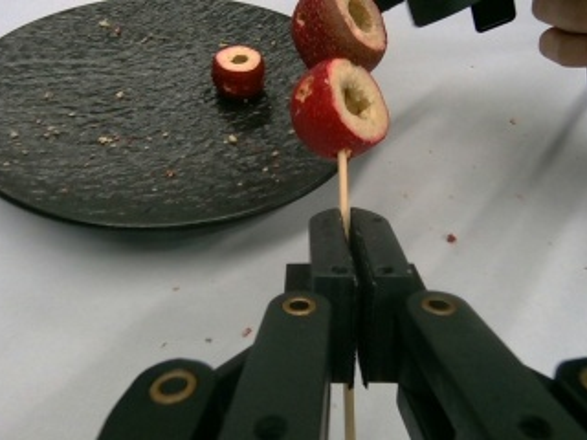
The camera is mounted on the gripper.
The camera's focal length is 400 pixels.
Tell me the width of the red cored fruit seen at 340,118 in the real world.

2.4 centimeters

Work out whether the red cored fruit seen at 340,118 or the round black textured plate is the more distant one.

the round black textured plate

